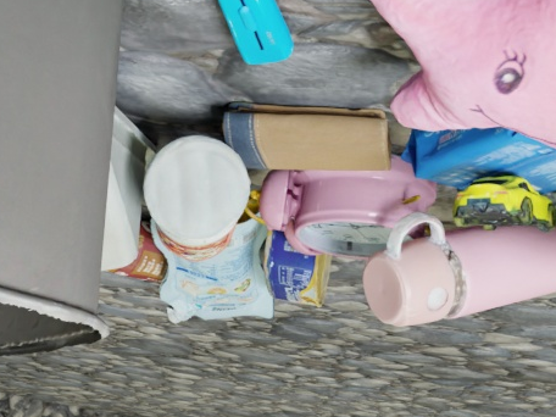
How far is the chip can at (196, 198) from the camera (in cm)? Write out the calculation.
Opposite edges: (196, 135), (196, 261)
Real span parallel to the image plane ≈ 9.6 cm
Span in pixels = 261 - 135 = 126 px
Focal length ≈ 1120 px
Depth = focal length × real span / span in pixels = 1120 × 9.6 / 126 = 85.3 cm
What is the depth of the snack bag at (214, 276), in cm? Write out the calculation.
Opposite edges: (159, 289), (271, 289)
Real span parallel to the image plane ≈ 10.5 cm
Span in pixels = 271 - 159 = 112 px
Depth = focal length × real span / span in pixels = 1120 × 10.5 / 112 = 105.0 cm
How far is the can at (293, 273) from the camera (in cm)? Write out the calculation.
Opposite edges: (263, 259), (330, 271)
Real span parallel to the image plane ≈ 6.2 cm
Span in pixels = √((330 - 263)² + (271 - 259)²) = 68 px
Depth = focal length × real span / span in pixels = 1120 × 6.2 / 68 = 102.1 cm
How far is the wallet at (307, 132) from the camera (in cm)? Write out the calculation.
Opposite edges: (223, 135), (389, 138)
Real span parallel to the image plane ≈ 11.8 cm
Span in pixels = √((389 - 223)² + (138 - 135)²) = 166 px
Depth = focal length × real span / span in pixels = 1120 × 11.8 / 166 = 79.6 cm
